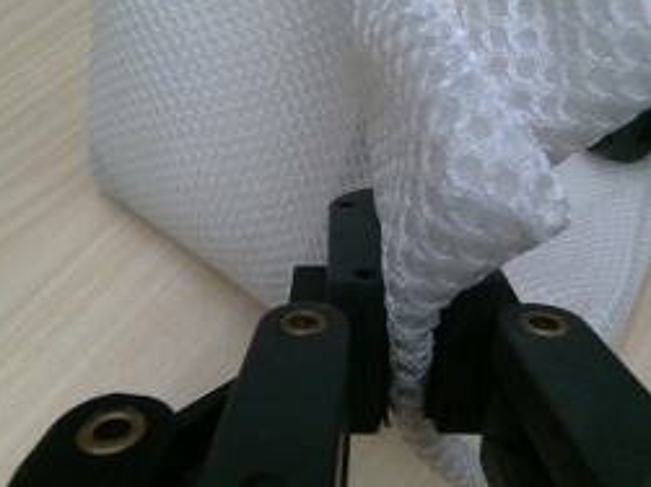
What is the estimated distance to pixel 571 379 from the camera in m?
0.063

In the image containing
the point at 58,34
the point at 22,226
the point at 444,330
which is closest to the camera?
the point at 444,330

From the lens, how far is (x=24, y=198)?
0.736 feet

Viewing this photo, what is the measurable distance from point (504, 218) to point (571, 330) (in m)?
0.017

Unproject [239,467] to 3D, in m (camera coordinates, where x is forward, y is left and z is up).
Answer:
(0.053, 0.008, -0.021)

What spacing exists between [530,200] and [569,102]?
1.8cm

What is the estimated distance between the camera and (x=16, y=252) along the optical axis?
0.213 m

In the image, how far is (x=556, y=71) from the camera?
0.078 meters

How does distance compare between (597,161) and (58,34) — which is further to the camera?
(58,34)

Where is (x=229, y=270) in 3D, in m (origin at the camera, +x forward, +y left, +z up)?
(0.186, 0.031, -0.009)

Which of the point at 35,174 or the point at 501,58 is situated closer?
the point at 501,58

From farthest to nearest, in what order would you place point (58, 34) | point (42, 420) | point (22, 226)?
point (58, 34)
point (22, 226)
point (42, 420)

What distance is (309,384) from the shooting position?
64 mm

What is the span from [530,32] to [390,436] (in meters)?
0.142

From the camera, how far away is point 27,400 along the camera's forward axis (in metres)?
0.188

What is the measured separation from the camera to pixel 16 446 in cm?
18.1

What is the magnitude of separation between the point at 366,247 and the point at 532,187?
0.095 ft

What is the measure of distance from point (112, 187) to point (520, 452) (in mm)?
179

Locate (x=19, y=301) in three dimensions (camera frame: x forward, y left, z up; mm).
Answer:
(204, 108, -21)

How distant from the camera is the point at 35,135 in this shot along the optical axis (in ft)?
0.785

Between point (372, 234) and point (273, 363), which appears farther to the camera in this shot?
point (372, 234)

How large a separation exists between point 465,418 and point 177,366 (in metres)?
0.132

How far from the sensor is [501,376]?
2.88 inches
